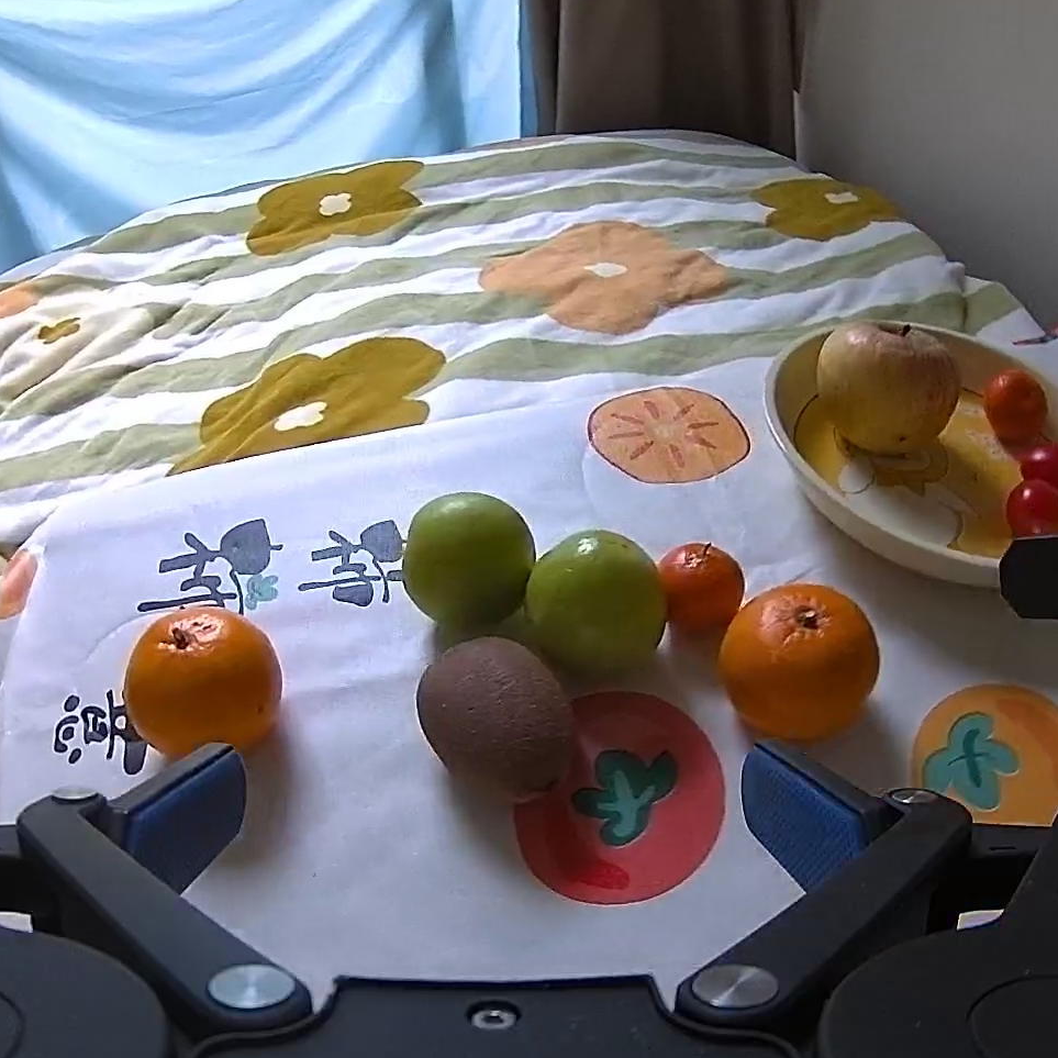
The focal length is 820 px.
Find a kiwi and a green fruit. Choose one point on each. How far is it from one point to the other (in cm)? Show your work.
Kiwi: pixel (492, 708), depth ≈ 26.8 cm
Green fruit: pixel (596, 603), depth ≈ 28.7 cm
Difference in the image plane ≈ 5.0 cm
Depth difference = 28.7 - 26.8 = 1.9 cm
Total distance = √(difference in the image plane² + depth difference²) = √(5.0² + 1.9²) = 5.3 cm
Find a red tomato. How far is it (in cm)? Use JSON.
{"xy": [632, 822], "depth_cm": 26.9}
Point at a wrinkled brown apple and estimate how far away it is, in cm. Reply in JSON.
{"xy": [889, 380], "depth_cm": 34.0}
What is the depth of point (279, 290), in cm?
98.2
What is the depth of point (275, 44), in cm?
128.4
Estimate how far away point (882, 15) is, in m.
1.010
